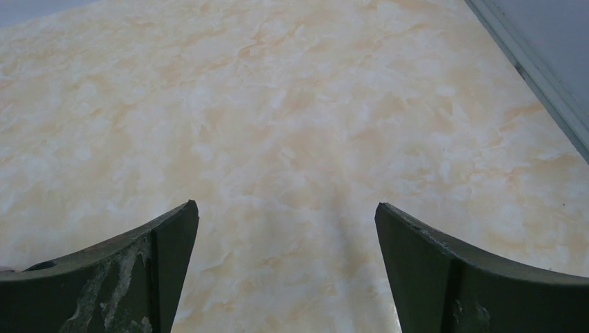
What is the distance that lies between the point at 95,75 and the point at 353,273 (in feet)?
1.174

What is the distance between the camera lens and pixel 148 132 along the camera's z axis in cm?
29.9

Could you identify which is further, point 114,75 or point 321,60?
point 114,75

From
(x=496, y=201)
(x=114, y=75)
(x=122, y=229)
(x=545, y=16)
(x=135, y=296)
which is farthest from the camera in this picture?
(x=114, y=75)

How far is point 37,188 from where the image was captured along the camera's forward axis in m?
0.289

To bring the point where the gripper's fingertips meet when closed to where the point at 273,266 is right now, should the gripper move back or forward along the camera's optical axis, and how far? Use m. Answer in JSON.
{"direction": "forward", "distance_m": 0.077}

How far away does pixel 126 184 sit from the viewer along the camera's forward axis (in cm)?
27.6

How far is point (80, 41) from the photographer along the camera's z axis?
1.254 ft

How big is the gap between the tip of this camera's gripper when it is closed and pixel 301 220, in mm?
92

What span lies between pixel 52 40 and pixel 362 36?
39.9cm

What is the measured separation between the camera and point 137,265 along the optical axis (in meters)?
0.090

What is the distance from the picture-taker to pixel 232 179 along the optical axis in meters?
0.262

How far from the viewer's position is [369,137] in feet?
0.857

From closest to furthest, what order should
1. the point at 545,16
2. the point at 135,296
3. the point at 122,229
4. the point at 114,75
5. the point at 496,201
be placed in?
the point at 135,296, the point at 496,201, the point at 122,229, the point at 545,16, the point at 114,75

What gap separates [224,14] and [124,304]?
1.185 feet

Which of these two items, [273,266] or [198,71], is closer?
[273,266]

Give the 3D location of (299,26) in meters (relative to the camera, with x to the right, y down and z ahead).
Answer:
(0.005, -0.159, 0.334)

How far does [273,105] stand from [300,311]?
18.2cm

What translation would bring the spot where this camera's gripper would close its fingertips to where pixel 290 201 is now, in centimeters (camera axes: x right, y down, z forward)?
(0.1, 0.6, 9.7)

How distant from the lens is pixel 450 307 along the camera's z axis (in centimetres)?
8.1

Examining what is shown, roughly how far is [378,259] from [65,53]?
0.441 meters

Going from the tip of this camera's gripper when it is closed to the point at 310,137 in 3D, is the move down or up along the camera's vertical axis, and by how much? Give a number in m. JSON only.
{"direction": "up", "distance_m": 0.049}

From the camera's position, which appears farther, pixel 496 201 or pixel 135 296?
pixel 496 201

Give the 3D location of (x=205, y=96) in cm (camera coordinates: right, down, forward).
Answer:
(-9.1, -7.4, 30.9)

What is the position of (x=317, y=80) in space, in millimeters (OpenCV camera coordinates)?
(23, -88, 297)

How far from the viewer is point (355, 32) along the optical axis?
31.8 centimetres

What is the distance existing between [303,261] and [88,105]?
0.291 meters
